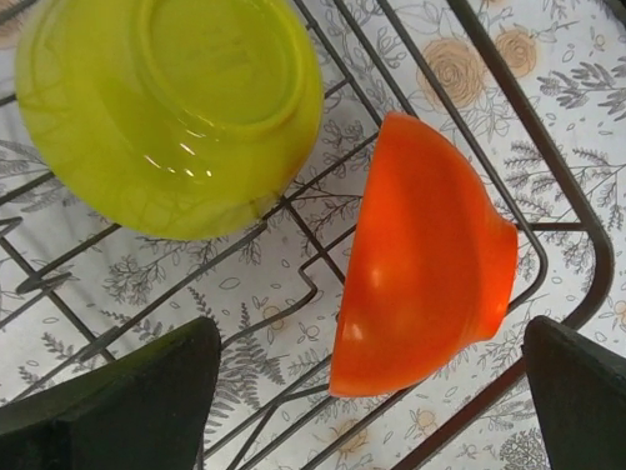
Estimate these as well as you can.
With a tolerance of 30 mm, is the gripper pointed at the yellow bowl at pixel (168,75)?

Nope.

Which way is the orange bowl at pixel (436,244) from the gripper, left or right?

My answer: right.

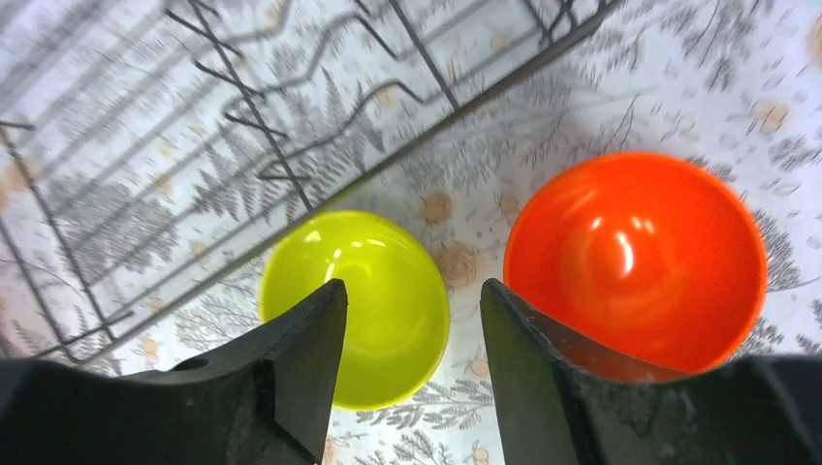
With a tolerance of 40 mm, is the gripper pointed at the yellow bowl at pixel (349,246)?

Nope.

Which way is the orange bowl at pixel (635,251) from the gripper, left or right?

My answer: right.

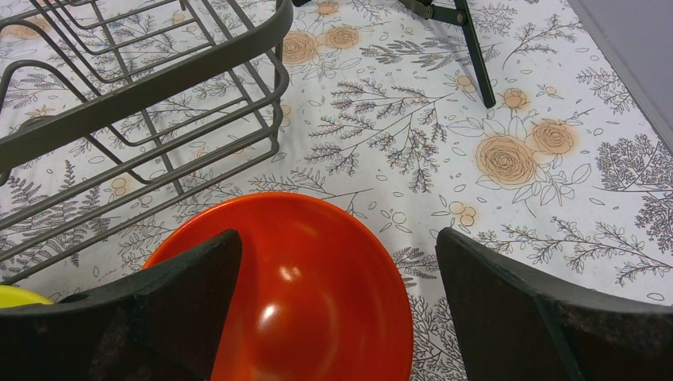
Which way is the dish rack at pixel (92,37) from the gripper, left or right?

My answer: left.

